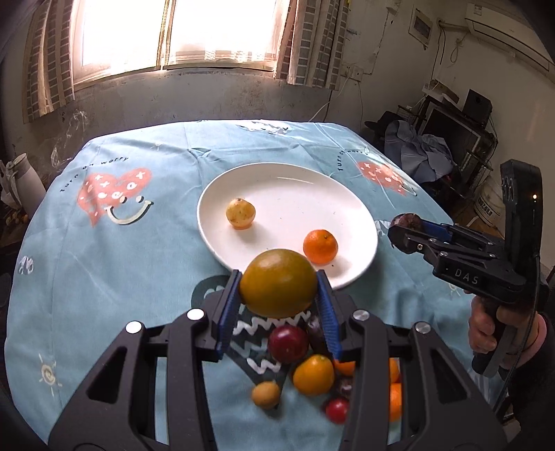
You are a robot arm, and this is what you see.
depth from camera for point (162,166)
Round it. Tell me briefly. Point (162,166) lies at roughly 34 cm from the camera.
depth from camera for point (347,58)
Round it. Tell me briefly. Point (347,58) lies at roughly 91 cm from the camera.
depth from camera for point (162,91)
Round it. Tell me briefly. Point (162,91) lies at roughly 75 cm from the camera.
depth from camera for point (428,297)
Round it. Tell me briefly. Point (428,297) lies at roughly 24 cm from the camera.
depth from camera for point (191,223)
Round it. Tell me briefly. Point (191,223) lies at roughly 27 cm from the camera.
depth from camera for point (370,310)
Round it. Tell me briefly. Point (370,310) lies at roughly 23 cm from the camera.
